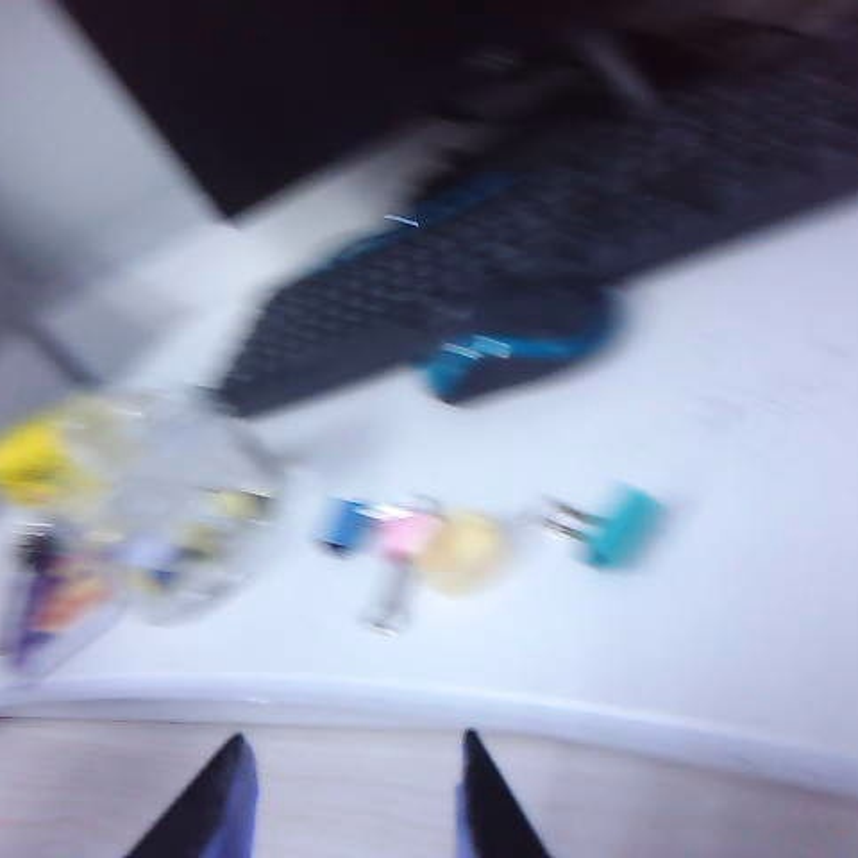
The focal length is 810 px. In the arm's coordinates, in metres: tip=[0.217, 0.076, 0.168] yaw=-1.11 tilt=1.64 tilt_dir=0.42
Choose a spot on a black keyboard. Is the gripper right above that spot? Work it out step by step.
Black keyboard: at (767, 129)
Where the gripper would land: below the picture
Gap right in the picture ≈ 0.144 m
Gap up in the picture ≈ 0.322 m
Picture right, in the arm's axes = (cos(yaw), sin(yaw)) = (cos(-1.11), sin(-1.11)) = (0.445, -0.896)
Picture up, in the arm's axes = (-sin(yaw), cos(yaw)) = (0.896, 0.445)
Move = gap right × picture right + gap up × picture up = 0.144 × (0.445, -0.896) + 0.322 × (0.896, 0.445) = (0.353, 0.014) m
Target = tip + move = (0.217, 0.076) + (0.353, 0.014) = (0.570, 0.090) m
Length of the move = √(0.353² + 0.014²) = 0.353 m
Lined up (within 0.02 m)? 0.353 ≥ 0.02, so no
